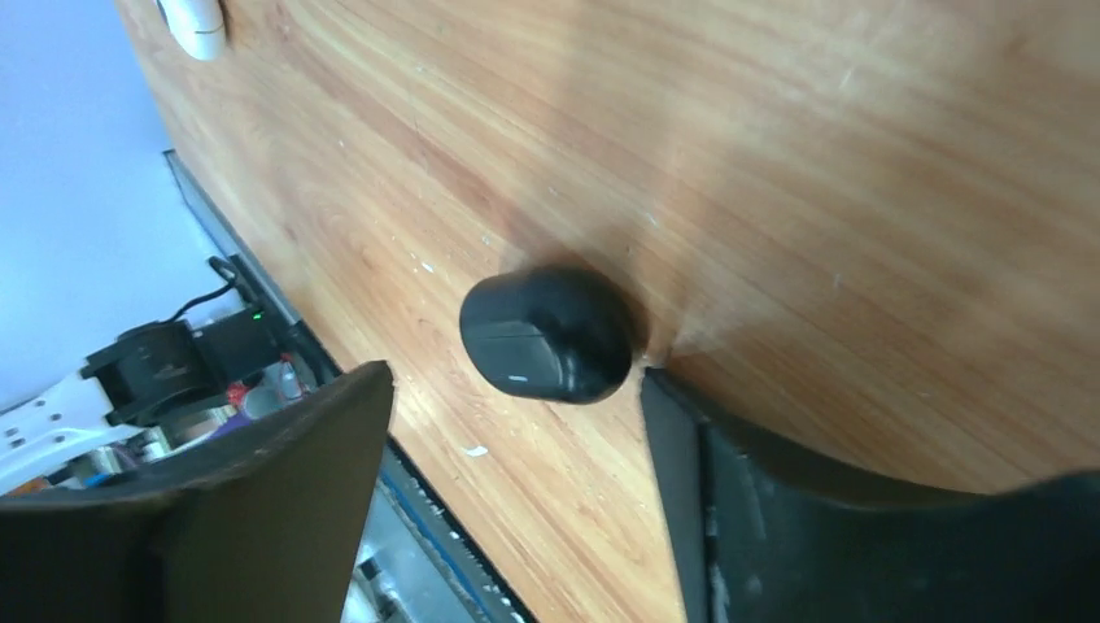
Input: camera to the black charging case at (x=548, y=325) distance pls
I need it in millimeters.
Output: 140 mm.
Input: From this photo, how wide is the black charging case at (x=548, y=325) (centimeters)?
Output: 3.6 cm.
